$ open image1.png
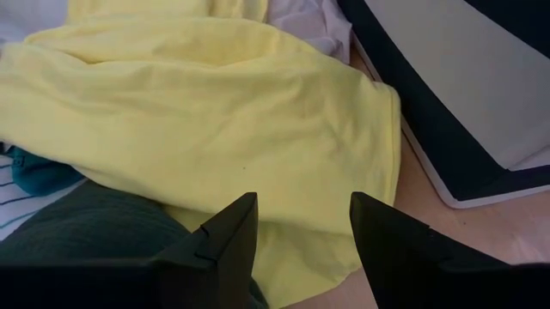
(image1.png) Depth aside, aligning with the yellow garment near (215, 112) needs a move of 6.0 centimeters left and 1.1 centimeters up.
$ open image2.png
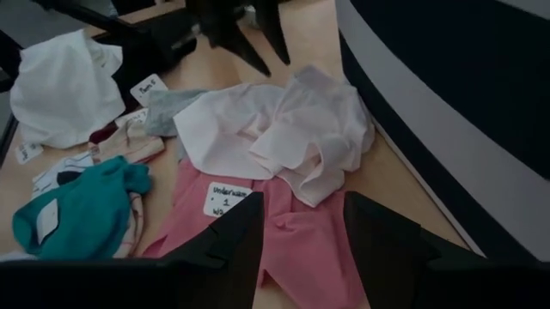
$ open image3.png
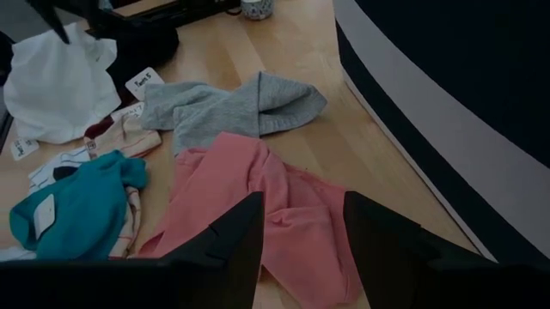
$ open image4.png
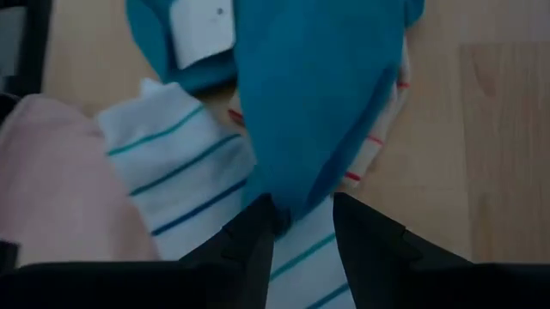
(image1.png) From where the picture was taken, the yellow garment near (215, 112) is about 21.9 centimeters away.
